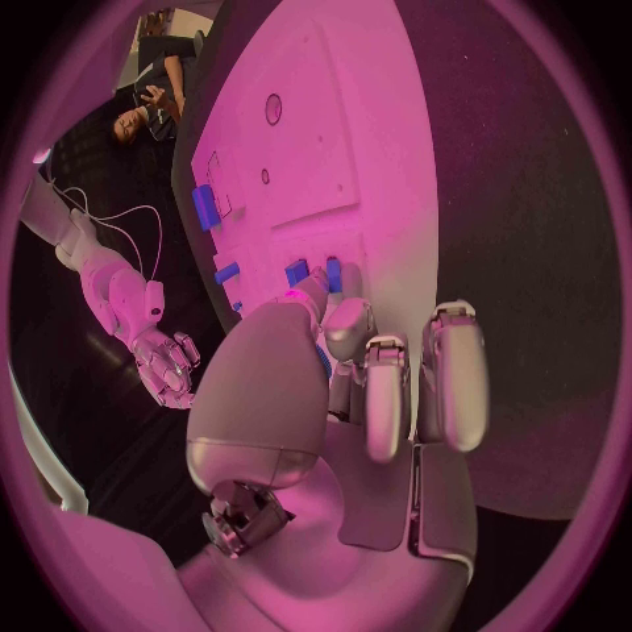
(1) Where along the depth axis is the point at column 257, row 249, counting from the camera?
Solution: The depth is 226 mm.
(2) Could you figure out which of the point at column 474, row 265 and the point at column 242, row 282 is farther away?
Solution: My answer is the point at column 242, row 282.
(3) Is the distance from the camera to the point at column 453, row 275 greater than the distance to the point at column 229, row 191? Return a boolean.
Solution: false
(4) Please give distance of the point at column 229, row 191 from the point at column 242, row 282.
Solution: It's about 124 mm.
(5) By how much does the camera's distance to the point at column 227, row 275 exceed its distance to the point at column 282, row 204?
Solution: Approximately 95 mm.
(6) Measure how far the point at column 282, row 204 and the point at column 474, row 265 are from each other.
Solution: 159 mm
(7) need distance the point at column 453, row 275 to the point at column 227, row 275
Solution: I get 275 mm.
